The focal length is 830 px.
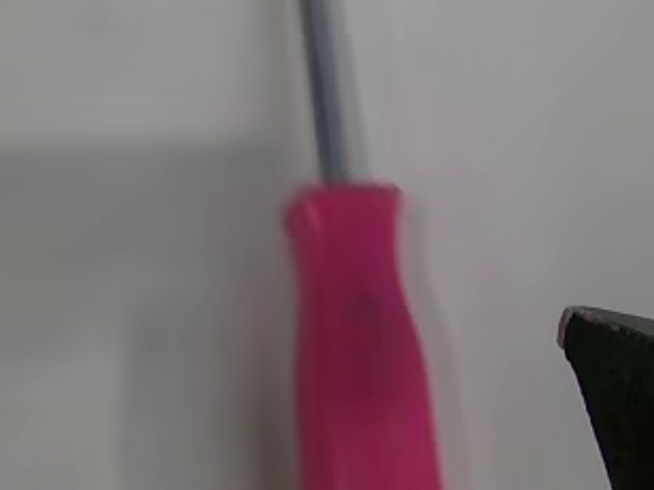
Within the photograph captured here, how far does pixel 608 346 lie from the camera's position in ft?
0.317

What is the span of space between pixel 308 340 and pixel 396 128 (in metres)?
0.046

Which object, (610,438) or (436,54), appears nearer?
(610,438)

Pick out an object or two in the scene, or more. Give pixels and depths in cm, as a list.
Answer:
- pink-handled screwdriver (376,463): 12.1 cm

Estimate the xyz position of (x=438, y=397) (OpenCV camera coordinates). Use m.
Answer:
(0.018, 0.026, 0.142)

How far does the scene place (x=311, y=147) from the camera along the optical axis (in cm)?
15.0

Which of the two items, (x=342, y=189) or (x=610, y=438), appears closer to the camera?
(x=610, y=438)

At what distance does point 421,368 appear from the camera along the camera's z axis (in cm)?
13.1

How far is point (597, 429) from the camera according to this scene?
100 mm

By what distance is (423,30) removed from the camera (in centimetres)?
16.1

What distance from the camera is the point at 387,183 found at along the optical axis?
151 mm

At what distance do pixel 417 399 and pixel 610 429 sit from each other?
0.119 ft

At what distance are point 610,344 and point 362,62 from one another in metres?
0.079

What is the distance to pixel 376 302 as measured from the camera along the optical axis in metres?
0.131

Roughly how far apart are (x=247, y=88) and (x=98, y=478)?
0.072 metres

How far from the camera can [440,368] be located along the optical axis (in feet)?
0.472

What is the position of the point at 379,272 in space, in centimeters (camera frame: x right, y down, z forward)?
(0.8, 0.4, 13.3)
